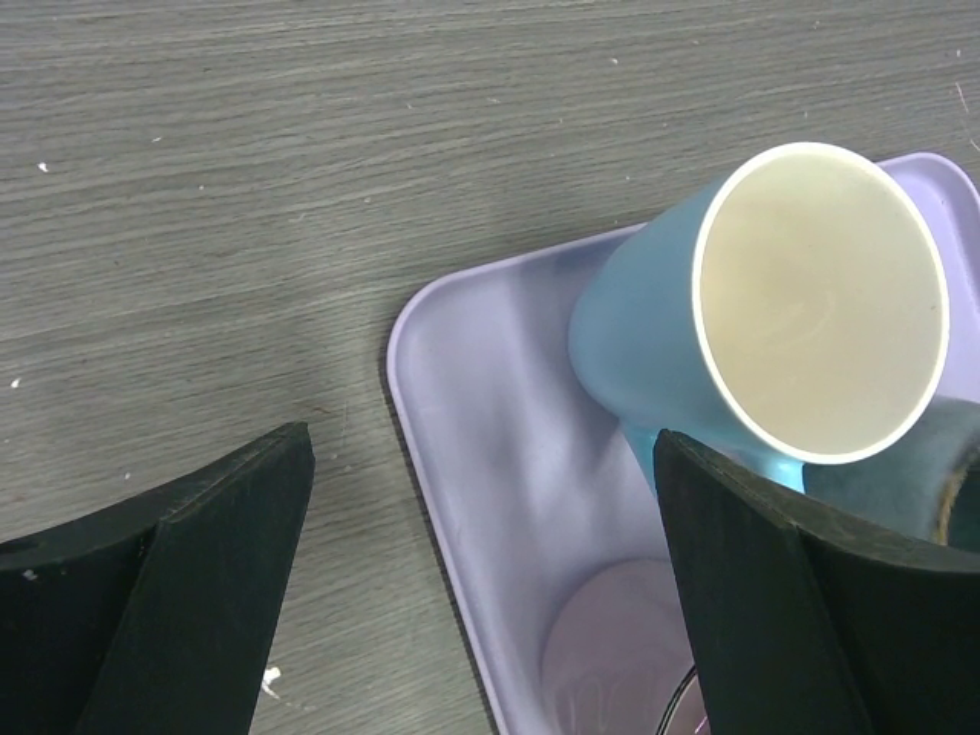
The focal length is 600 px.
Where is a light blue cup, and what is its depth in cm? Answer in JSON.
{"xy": [767, 322], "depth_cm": 21.4}
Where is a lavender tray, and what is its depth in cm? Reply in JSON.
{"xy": [539, 501], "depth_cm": 23.5}
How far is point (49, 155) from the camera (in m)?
0.199
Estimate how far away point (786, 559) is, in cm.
8.3
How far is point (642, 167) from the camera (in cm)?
26.1
